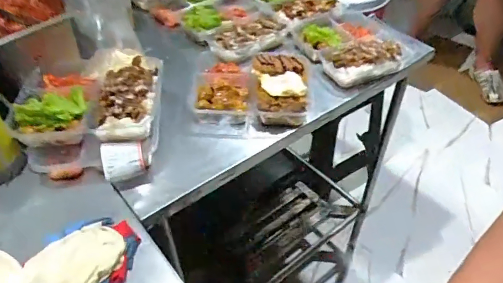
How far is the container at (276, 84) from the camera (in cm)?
72.9
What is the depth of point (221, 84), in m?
0.715
